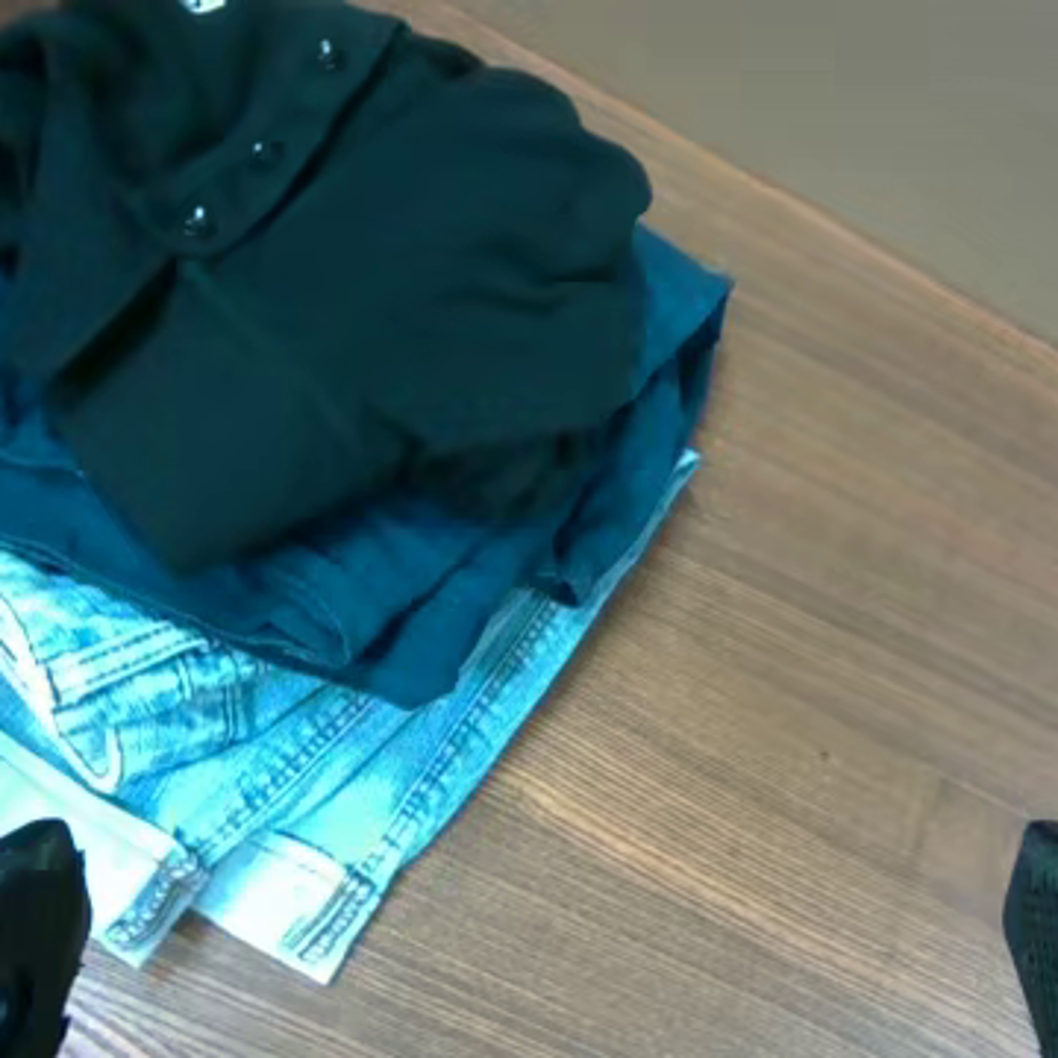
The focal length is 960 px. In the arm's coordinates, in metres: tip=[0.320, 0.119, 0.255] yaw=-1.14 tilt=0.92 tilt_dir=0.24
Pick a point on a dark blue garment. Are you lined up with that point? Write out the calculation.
Dark blue garment: at (492, 515)
Where the gripper would land if lowered straight down: (360, 949)
Error right in the image ≈ 0.024 m
Error up in the image ≈ 0.126 m
Image right, in the arm's axes = (cos(yaw), sin(yaw)) = (cos(-1.14), sin(-1.14)) = (0.418, -0.909)
Image up, in the arm's axes = (-sin(yaw), cos(yaw)) = (0.909, 0.418)
Move = error right × image right + error up × image up = 0.024 × (0.418, -0.909) + 0.126 × (0.909, 0.418) = (0.125, 0.031) m
New position = tip + move = (0.320, 0.119) + (0.125, 0.031) = (0.445, 0.150) m
Length of the move = √(0.125² + 0.031²) = 0.129 m
Lined up (within 0.02 m)? 0.129 ≥ 0.02, so no
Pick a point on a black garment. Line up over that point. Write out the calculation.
Black garment: at (304, 265)
Where the gripper would land if lowered straight down: (360, 949)
Error right in the image ≈ -0.043 m
Error up in the image ≈ 0.187 m
Image right, in the arm's axes = (cos(yaw), sin(yaw)) = (cos(-1.14), sin(-1.14)) = (0.418, -0.909)
Image up, in the arm's axes = (-sin(yaw), cos(yaw)) = (0.909, 0.418)
Move = error right × image right + error up × image up = -0.043 × (0.418, -0.909) + 0.187 × (0.909, 0.418) = (0.152, 0.117) m
New position = tip + move = (0.320, 0.119) + (0.152, 0.117) = (0.472, 0.236) m
Length of the move = √(0.152² + 0.117²) = 0.192 m
Lined up to begin with (within 0.02 m)? 0.192 ≥ 0.02, so no
